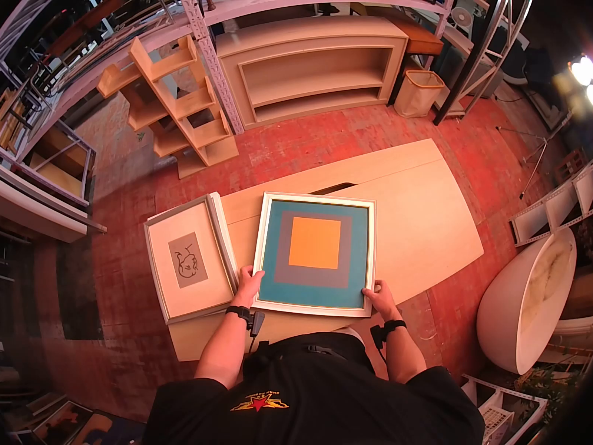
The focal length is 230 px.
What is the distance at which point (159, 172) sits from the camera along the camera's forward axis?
1.769 metres

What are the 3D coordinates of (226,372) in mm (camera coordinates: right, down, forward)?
(-127, 290, 356)

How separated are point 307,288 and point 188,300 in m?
0.402

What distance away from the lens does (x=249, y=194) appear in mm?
818

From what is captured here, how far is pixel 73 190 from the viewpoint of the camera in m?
1.673

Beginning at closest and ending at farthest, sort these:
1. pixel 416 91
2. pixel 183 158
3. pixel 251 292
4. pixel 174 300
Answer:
1. pixel 251 292
2. pixel 174 300
3. pixel 416 91
4. pixel 183 158

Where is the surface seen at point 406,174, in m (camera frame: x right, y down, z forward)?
(0.446, -0.190, 0.831)

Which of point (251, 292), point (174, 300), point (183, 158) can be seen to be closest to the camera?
point (251, 292)

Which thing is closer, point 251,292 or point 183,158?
point 251,292

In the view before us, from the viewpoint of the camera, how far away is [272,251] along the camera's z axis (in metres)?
0.750

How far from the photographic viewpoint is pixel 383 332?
22.20 inches

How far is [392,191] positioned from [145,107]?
1.460m

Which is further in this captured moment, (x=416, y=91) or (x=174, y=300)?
(x=416, y=91)

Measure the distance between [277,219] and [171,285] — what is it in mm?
450

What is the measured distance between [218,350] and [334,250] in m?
0.470

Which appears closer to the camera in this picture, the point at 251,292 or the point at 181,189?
the point at 251,292

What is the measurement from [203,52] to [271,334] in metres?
1.456

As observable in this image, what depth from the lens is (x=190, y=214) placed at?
30.00 inches

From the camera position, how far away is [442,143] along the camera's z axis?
172.4 centimetres

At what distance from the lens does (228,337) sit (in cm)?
43.9

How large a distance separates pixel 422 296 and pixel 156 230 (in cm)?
165.1

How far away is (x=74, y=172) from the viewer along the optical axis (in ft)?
5.708

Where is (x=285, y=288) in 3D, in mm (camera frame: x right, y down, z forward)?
(-34, 212, 716)
